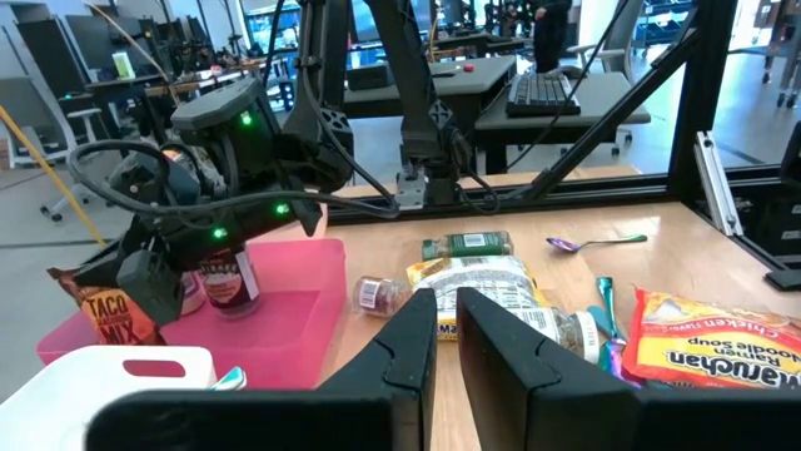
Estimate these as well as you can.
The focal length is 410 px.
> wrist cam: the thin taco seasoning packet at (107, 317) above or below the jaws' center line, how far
Down 15.5 cm
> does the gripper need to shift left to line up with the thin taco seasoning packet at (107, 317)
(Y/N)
Y
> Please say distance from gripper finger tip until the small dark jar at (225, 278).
39.8 cm
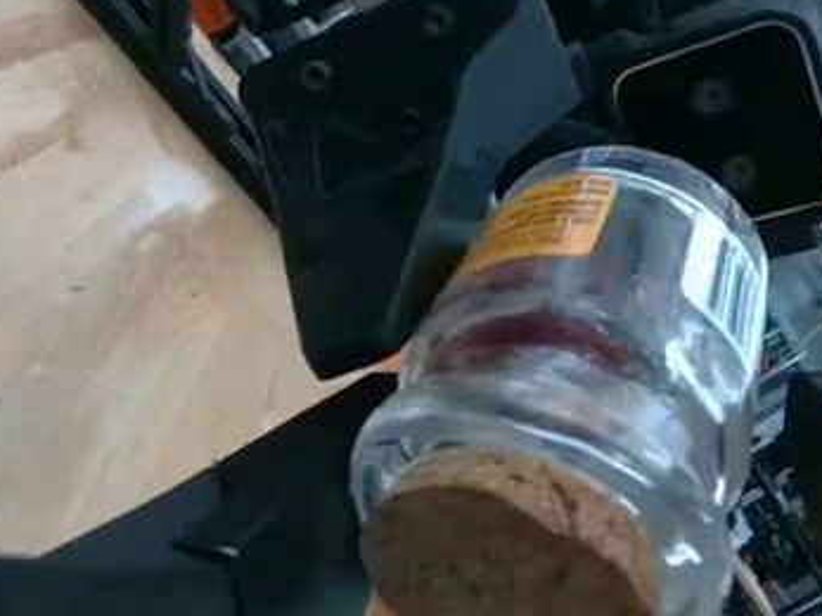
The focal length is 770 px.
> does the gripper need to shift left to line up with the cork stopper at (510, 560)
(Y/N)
Y
